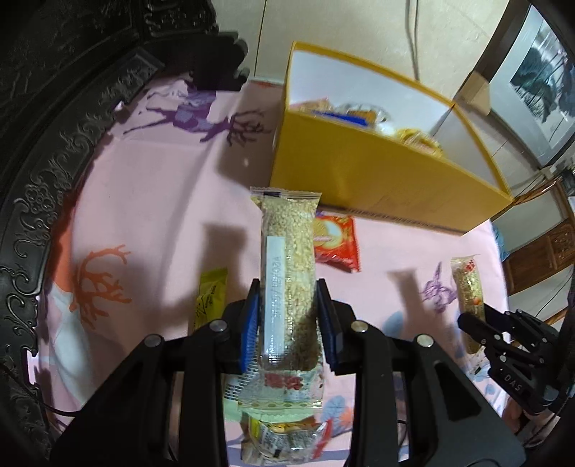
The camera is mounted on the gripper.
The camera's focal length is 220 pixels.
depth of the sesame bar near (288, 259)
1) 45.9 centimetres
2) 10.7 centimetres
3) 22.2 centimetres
2
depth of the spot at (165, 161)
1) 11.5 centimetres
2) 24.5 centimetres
2
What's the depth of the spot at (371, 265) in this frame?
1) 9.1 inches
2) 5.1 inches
1
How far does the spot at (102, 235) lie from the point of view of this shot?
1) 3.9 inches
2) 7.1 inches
2
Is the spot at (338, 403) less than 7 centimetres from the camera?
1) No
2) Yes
1
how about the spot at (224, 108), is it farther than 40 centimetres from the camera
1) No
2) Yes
1
